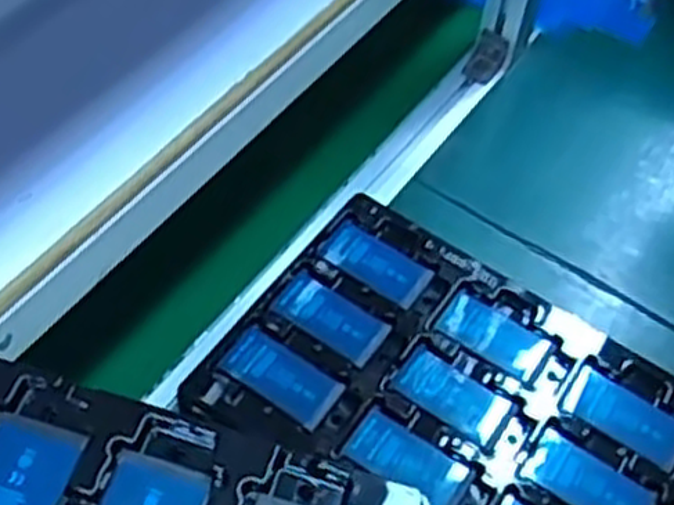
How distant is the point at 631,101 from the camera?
94.0 centimetres

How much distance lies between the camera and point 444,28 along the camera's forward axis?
0.988 m

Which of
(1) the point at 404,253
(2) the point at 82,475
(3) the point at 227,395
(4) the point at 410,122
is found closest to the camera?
(2) the point at 82,475

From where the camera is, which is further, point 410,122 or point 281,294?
point 410,122

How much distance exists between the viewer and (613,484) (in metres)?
0.671

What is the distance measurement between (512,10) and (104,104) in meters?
0.391

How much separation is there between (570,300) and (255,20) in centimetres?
33.3

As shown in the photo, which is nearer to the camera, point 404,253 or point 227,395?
point 227,395

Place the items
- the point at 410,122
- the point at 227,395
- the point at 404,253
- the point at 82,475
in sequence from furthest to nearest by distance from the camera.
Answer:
the point at 410,122, the point at 404,253, the point at 227,395, the point at 82,475

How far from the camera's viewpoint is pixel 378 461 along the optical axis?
669mm

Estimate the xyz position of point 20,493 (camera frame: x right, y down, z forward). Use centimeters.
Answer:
(-14.0, 10.6, 43.0)

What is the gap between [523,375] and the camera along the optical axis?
2.335 feet

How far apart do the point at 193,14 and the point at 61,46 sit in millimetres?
107

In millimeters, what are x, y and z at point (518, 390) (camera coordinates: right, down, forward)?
(129, 99, 701)

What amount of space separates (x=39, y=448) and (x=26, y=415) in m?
0.019

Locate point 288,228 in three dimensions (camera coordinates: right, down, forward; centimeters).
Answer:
(-5.0, -2.4, 99.9)

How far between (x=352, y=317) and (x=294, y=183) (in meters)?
0.293

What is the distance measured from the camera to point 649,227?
0.830 meters

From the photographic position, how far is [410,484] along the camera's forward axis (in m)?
0.661

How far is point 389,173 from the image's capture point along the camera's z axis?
923 millimetres

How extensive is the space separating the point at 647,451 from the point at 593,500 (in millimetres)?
54

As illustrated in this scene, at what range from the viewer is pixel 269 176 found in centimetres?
98.2

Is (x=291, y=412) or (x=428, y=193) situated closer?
(x=291, y=412)
